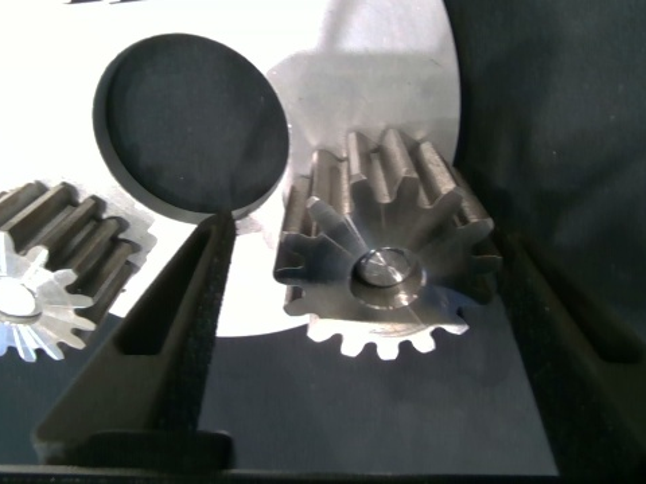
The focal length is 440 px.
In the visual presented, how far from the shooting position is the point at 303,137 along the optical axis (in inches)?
4.66

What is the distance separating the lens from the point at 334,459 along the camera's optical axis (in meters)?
0.203

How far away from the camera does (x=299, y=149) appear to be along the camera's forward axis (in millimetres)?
120

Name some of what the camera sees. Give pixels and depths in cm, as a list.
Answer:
- white disc (30, 108): 11.2 cm
- mounted gear (386, 242): 9.6 cm

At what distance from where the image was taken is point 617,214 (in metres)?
0.142

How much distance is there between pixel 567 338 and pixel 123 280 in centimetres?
11.4

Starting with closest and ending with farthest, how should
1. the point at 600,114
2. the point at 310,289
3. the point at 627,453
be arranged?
the point at 627,453 → the point at 310,289 → the point at 600,114

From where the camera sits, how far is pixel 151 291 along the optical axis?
9.3 cm

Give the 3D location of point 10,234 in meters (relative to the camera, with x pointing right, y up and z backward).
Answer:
(-0.072, 0.002, -0.100)

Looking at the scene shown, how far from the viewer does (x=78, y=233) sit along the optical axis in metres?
0.115

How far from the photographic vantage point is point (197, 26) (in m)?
0.104

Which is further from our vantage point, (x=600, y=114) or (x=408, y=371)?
(x=408, y=371)

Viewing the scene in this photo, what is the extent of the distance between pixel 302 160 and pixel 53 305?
0.074 meters

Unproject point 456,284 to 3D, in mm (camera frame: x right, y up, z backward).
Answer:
(31, -10, -101)

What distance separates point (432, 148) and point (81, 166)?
0.096 metres

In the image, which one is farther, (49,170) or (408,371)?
(408,371)

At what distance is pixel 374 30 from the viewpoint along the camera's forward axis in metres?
0.106

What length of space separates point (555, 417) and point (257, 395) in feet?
0.395
